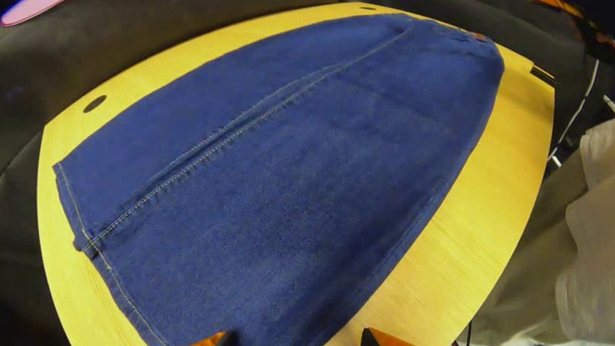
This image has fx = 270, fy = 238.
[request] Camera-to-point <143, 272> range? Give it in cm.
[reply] 12.7
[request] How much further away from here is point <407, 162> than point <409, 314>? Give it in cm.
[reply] 6.8
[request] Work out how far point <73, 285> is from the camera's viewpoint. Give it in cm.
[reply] 12.3
